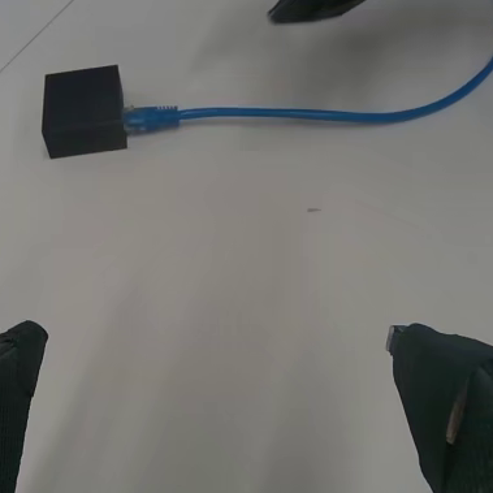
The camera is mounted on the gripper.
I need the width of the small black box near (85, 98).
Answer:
About 42 mm.
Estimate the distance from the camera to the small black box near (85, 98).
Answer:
About 271 mm.
